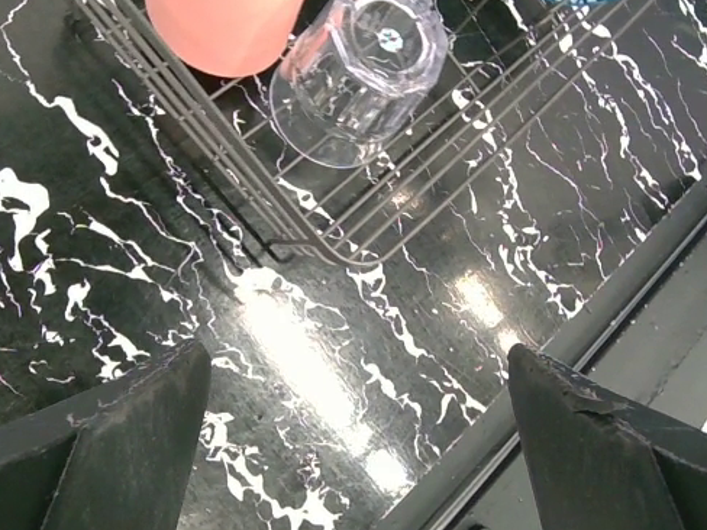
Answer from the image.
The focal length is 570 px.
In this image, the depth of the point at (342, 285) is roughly 0.380m.
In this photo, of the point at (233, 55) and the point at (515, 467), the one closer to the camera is the point at (233, 55).
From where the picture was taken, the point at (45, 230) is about 0.318m away.
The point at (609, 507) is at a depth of 0.090m.
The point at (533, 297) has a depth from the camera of 0.439m.
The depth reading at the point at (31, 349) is 0.306m.
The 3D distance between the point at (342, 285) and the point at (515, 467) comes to 0.187m.
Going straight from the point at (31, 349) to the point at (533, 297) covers 0.343m.
